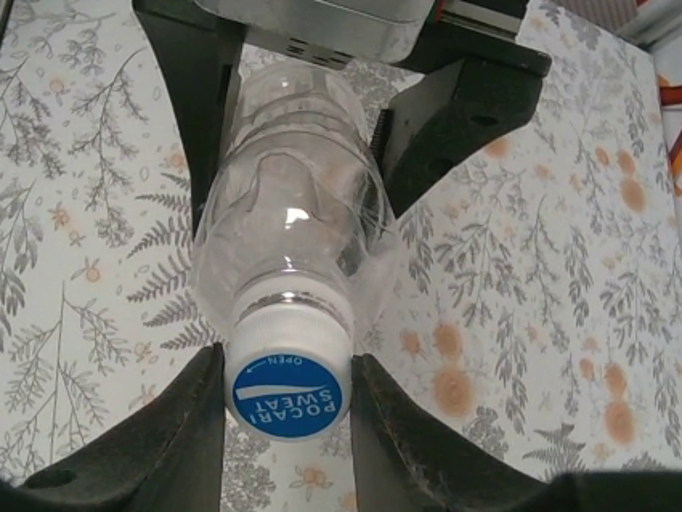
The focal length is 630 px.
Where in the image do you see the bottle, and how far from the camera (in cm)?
[288,211], 17.2 cm

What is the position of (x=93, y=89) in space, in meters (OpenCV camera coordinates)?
(-0.174, -0.117, 0.438)

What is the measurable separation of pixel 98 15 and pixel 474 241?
359 millimetres

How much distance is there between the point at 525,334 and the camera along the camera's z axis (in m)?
0.572

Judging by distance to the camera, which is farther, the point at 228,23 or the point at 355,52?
the point at 228,23

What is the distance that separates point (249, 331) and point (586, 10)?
2.747 feet

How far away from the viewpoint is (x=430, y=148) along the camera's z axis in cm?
19.3

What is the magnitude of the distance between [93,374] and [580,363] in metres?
0.433

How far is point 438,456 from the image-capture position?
0.087m

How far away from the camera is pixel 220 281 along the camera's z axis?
176mm

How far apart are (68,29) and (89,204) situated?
13.5 cm

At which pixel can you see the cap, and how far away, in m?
[288, 384], 0.135 m

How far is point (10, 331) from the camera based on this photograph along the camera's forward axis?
1.177 feet

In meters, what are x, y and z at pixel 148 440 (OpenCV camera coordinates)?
(-0.027, 0.026, 0.086)

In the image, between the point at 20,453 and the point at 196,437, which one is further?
the point at 20,453

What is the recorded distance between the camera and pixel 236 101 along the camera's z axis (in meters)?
0.208

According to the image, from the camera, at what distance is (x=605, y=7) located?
87.0 cm

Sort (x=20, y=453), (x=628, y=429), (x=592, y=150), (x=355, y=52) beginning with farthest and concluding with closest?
(x=592, y=150) > (x=628, y=429) > (x=20, y=453) > (x=355, y=52)

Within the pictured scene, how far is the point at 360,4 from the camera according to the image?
0.353ft
